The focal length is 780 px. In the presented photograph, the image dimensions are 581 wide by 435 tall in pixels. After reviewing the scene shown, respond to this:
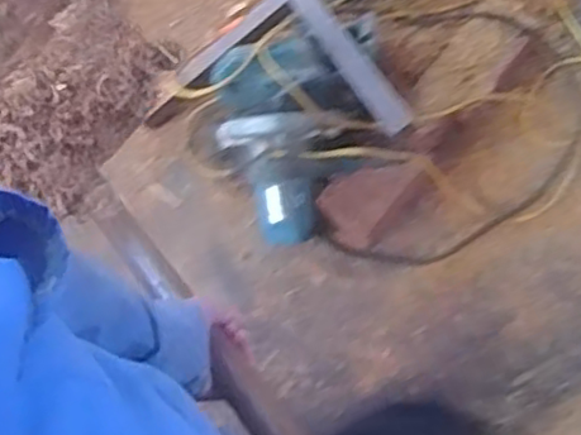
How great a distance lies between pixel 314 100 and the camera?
1.231 m

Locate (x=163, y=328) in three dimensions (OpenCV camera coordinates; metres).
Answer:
(-0.093, 0.081, 0.581)

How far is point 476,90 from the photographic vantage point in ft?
4.194

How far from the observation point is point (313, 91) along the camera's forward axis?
48.06 inches

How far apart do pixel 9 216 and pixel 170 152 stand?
1.155m

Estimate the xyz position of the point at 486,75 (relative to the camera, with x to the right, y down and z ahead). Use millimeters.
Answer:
(328, -238, 1279)

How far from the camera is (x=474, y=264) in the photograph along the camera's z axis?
127.0 cm

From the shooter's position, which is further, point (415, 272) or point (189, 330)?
point (415, 272)

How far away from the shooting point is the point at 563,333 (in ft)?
3.963

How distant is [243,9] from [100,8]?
693 mm

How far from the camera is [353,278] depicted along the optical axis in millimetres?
1303

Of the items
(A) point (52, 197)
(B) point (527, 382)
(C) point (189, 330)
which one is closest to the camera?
(C) point (189, 330)

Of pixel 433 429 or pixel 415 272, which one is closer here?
pixel 433 429

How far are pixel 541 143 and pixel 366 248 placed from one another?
0.348 metres

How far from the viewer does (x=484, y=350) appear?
3.999 feet

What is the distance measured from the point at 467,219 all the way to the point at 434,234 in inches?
2.40

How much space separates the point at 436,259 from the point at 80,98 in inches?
27.68

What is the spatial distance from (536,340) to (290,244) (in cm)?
42.0

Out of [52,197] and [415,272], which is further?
[415,272]

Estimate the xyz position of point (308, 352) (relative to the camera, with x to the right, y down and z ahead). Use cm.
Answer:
(2.9, 21.6, 127.1)

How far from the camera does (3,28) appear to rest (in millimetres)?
793

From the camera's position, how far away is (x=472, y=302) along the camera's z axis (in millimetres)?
1250

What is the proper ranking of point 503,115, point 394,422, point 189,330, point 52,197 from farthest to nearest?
point 503,115, point 394,422, point 52,197, point 189,330
